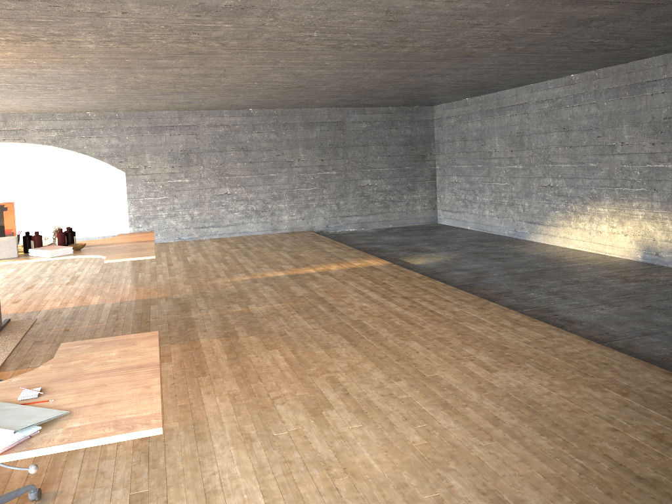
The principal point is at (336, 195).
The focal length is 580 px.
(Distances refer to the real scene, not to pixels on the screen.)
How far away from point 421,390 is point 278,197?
8.52 meters

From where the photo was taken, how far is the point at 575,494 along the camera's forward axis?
94.1 inches

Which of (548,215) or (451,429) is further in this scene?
(548,215)

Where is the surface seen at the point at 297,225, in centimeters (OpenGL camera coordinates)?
(-79, -61, -1195)

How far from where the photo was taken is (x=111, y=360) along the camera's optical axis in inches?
82.5

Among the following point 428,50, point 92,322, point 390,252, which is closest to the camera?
point 92,322

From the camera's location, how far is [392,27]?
4.89m

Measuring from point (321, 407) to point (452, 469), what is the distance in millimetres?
951

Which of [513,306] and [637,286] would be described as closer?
[513,306]

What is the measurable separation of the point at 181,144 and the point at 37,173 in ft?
8.69

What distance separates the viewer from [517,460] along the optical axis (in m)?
2.68

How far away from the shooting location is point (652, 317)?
508cm

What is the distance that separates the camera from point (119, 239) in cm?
575

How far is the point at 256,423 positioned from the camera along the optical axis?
318cm

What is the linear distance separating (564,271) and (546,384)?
3.96 meters

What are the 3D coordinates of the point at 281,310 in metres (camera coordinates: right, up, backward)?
(-0.52, -1.11, -5.61)

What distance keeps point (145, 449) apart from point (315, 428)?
2.87 ft

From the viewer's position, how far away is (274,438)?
300 centimetres

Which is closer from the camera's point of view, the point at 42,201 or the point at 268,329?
the point at 268,329

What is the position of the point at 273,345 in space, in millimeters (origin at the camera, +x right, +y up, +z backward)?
(-490, -1172, -4532)

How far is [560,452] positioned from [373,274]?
444 cm

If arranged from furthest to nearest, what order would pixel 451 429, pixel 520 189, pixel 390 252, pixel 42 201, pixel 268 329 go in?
1. pixel 42 201
2. pixel 520 189
3. pixel 390 252
4. pixel 268 329
5. pixel 451 429

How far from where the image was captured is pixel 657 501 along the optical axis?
2.32m
